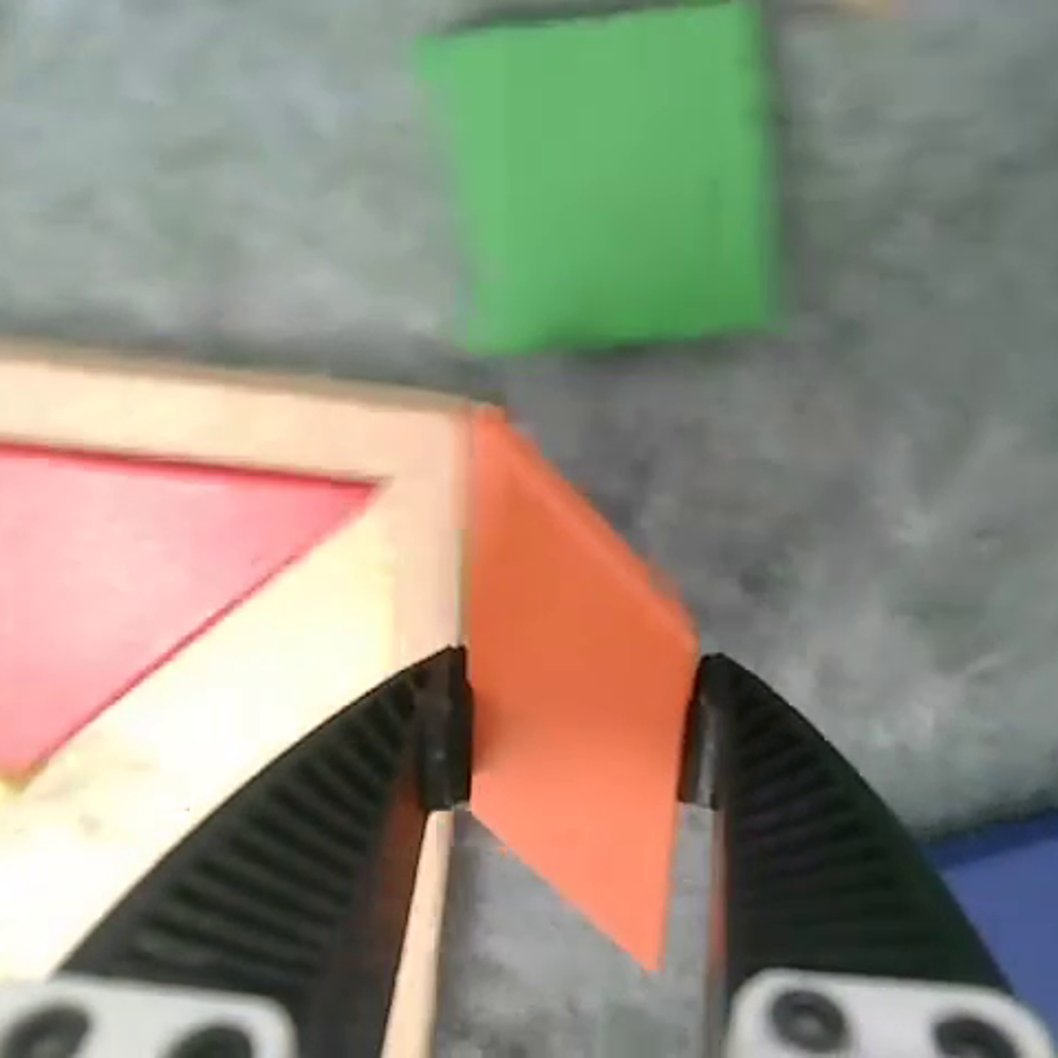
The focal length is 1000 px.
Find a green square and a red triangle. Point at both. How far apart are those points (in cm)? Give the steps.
Green square: at (609, 148), depth ≈ 11.5 cm
Red triangle: at (16, 583), depth ≈ 13.3 cm
Gap across the image ≈ 9.2 cm
Depth gap = 13.3 - 11.5 = 1.8 cm
Straight-line distance = √(gap across the image² + depth gap²) = √(9.2² + 1.8²) = 9.4 cm
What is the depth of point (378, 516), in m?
0.133
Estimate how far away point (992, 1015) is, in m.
0.073
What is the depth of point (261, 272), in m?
0.128
